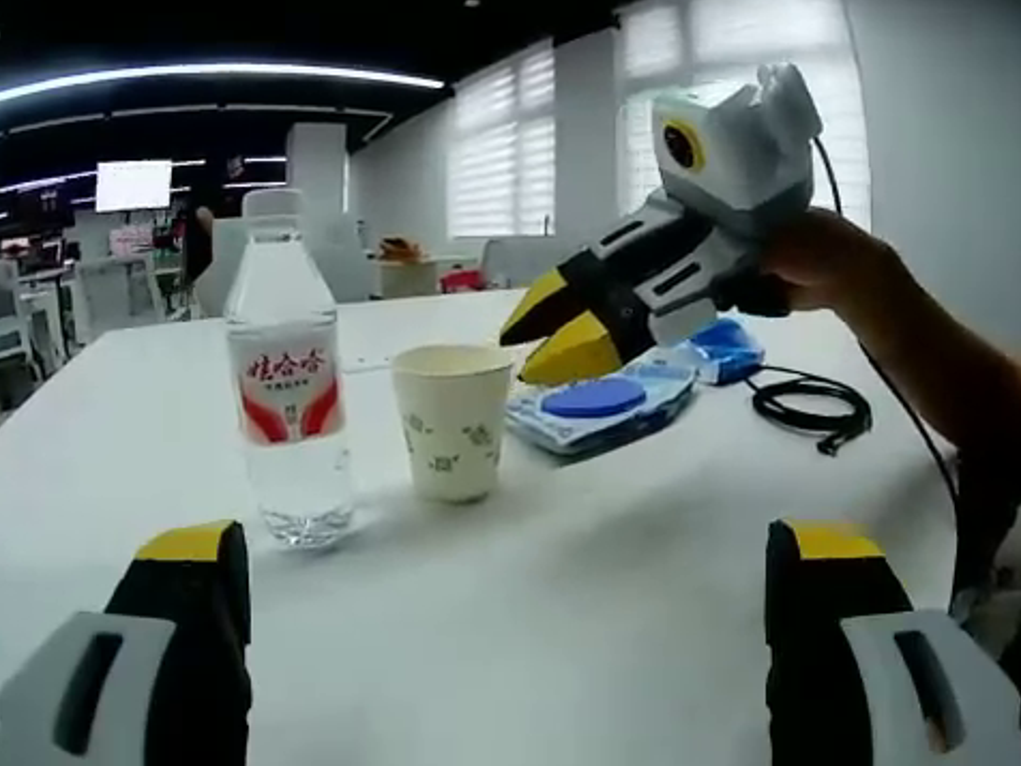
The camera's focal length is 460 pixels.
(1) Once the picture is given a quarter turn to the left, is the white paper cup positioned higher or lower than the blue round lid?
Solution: Lower.
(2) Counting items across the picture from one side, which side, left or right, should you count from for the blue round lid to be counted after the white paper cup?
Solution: Left.
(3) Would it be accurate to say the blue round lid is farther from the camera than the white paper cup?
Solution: Yes.
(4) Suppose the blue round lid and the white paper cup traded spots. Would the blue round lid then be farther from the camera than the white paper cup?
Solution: No.
